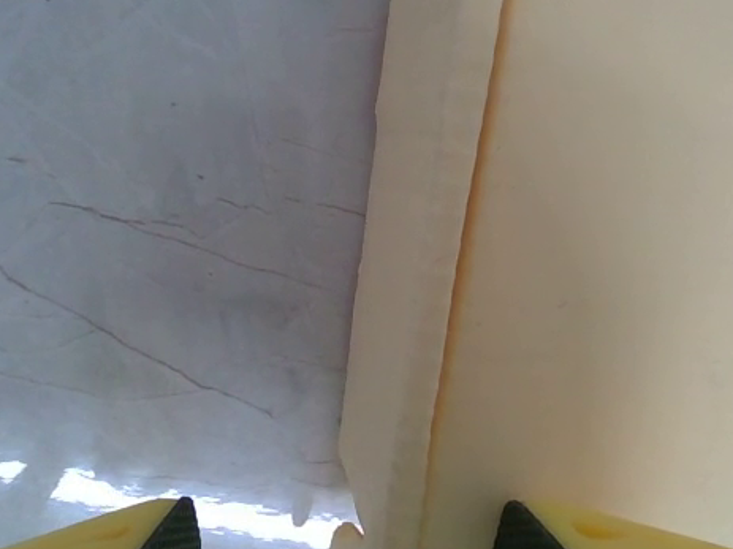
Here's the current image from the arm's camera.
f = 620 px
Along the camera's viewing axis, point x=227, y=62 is 4 in out.
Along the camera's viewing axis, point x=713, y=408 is 4 in out.
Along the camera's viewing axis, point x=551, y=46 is 3 in out.
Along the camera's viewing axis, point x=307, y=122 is 4 in out.
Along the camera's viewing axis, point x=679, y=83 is 3 in out.
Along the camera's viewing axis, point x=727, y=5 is 3 in out.
